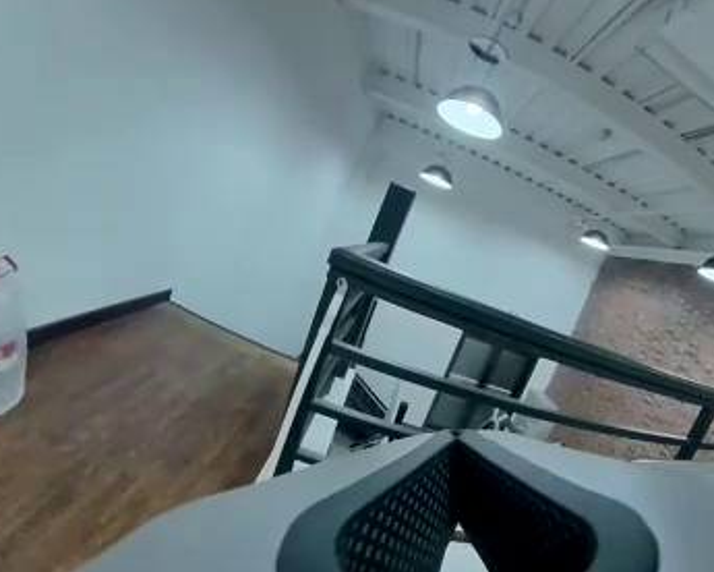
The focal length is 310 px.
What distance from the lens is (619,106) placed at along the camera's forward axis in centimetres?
190.8

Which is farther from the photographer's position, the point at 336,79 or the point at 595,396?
the point at 595,396

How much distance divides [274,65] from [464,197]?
4.617 metres

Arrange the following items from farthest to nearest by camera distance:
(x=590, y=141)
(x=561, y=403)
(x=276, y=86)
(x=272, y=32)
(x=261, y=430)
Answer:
(x=561, y=403), (x=590, y=141), (x=276, y=86), (x=272, y=32), (x=261, y=430)

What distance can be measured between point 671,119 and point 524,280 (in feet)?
14.945

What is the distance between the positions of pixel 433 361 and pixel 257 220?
4.712m

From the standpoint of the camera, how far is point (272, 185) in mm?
3198

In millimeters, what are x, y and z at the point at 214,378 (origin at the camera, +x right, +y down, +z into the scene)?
(-810, 504, 1768)

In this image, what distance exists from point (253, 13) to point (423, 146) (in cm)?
471.5

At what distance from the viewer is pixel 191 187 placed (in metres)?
2.117

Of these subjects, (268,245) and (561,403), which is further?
(561,403)

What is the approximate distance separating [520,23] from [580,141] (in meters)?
2.087

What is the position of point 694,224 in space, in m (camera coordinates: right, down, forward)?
(5.447, -1.021, 3.141)

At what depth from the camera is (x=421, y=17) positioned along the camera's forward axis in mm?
2114

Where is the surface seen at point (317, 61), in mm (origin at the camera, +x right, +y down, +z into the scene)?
(-496, -2110, 2699)

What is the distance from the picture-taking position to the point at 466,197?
5849 millimetres

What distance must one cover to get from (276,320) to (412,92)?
394.5cm

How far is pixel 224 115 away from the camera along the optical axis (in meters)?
2.043

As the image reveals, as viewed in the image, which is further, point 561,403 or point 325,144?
point 561,403

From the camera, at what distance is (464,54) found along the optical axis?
9.130 feet

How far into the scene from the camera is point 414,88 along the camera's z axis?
4058mm

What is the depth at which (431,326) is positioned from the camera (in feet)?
20.787

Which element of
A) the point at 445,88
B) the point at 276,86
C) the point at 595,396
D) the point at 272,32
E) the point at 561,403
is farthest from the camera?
the point at 561,403
